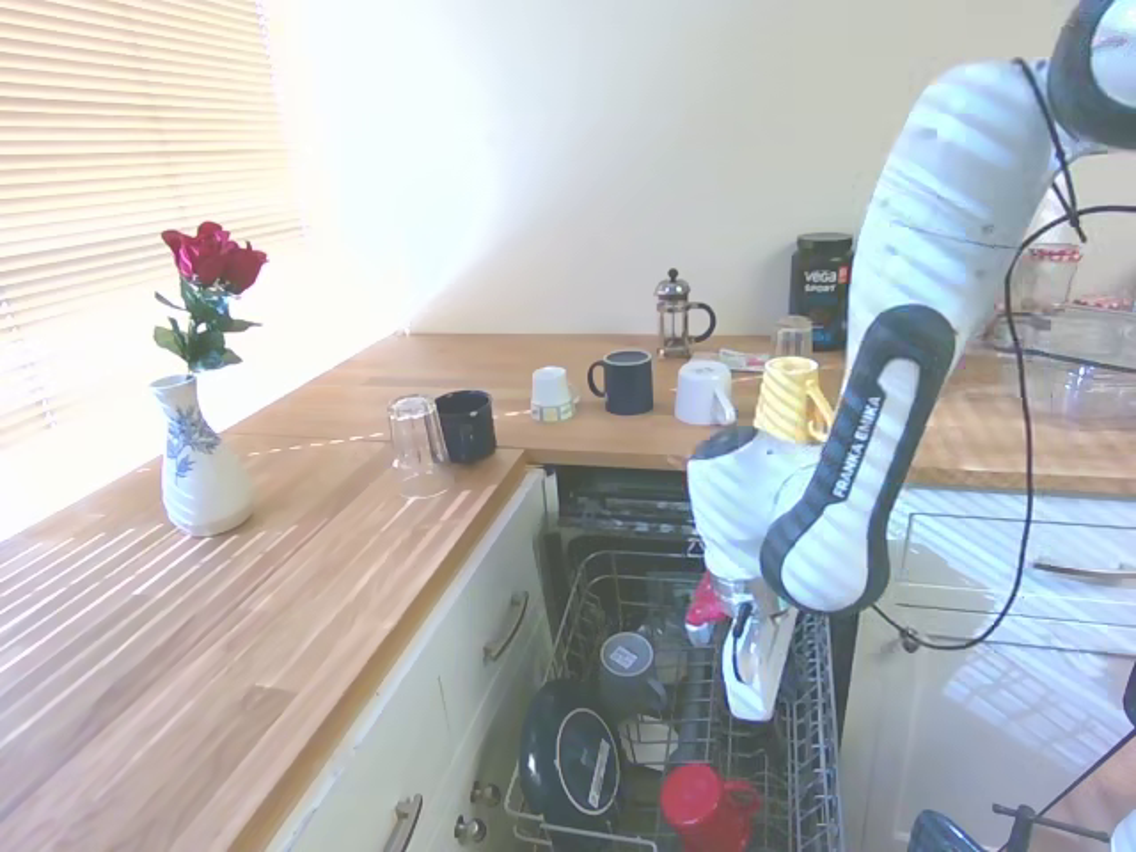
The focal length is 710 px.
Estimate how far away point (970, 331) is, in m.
0.513
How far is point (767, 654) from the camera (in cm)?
68.7
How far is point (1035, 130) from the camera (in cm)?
46.3
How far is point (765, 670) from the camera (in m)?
0.668
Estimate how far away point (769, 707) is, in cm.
66.5
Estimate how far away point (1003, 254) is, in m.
0.501
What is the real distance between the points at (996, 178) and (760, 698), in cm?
46.6
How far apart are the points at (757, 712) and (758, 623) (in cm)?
8.0
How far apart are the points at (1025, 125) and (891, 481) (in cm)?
25.2
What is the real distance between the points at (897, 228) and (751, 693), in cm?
42.1
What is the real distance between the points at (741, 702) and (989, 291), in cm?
41.1
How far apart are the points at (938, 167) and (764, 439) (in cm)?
26.6
